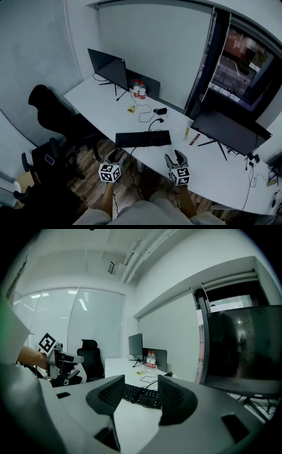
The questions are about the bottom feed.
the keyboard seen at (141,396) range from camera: 30 cm
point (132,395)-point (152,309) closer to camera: Point (132,395)
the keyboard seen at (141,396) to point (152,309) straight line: 130 cm
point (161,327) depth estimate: 98 cm
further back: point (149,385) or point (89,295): Point (89,295)
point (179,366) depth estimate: 71 cm
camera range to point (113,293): 133 cm
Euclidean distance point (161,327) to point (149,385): 81 cm
